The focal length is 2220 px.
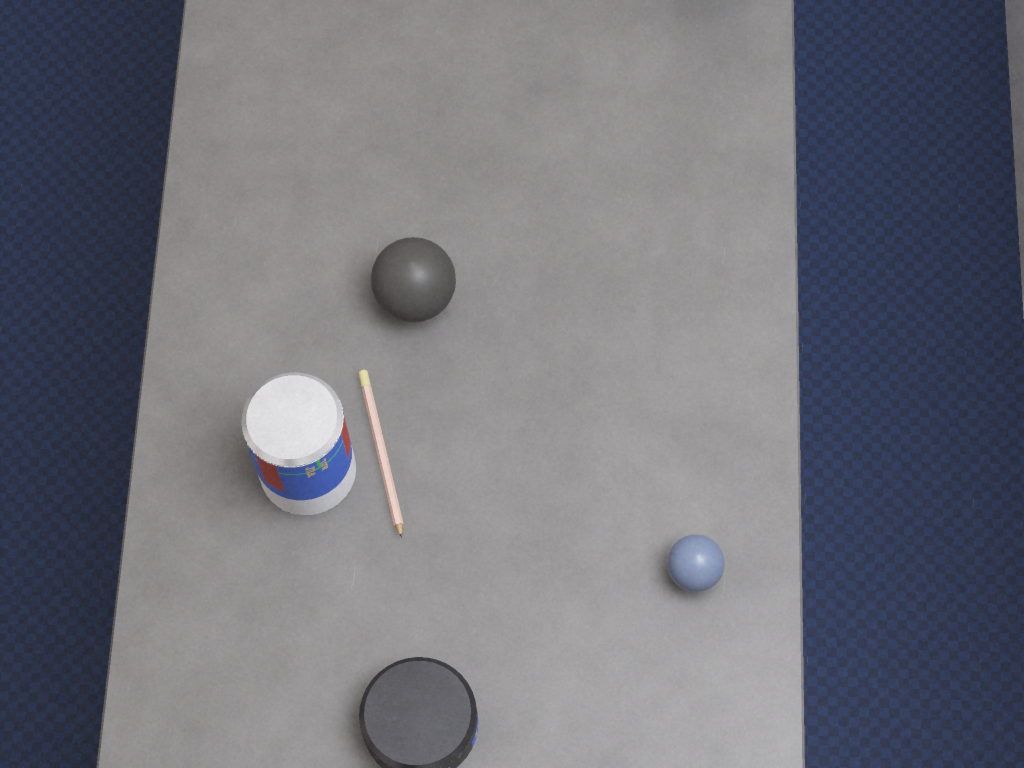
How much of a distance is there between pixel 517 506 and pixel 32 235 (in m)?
0.991

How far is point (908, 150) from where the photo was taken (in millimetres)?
2495

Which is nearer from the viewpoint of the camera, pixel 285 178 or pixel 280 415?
pixel 280 415

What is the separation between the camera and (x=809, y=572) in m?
2.299

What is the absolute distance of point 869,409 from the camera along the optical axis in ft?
7.776

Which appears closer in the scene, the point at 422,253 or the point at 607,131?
the point at 422,253

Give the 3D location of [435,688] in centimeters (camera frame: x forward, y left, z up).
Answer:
(160.2, 5.5, -22.0)

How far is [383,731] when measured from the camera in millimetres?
1591

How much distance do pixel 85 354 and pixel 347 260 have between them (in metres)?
0.724

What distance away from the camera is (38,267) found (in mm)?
2467

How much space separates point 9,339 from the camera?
243.2cm

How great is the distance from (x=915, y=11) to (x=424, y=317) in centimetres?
106.7

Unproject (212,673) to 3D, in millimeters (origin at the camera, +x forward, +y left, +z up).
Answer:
(1648, 222, -215)

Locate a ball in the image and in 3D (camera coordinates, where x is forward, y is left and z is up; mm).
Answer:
(696, 563), at (1628, -135, -132)

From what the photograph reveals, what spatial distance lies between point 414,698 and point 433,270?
332 mm

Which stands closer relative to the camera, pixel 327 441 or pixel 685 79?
pixel 327 441

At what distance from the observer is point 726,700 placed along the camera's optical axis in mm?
1629

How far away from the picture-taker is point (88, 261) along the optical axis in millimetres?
2468
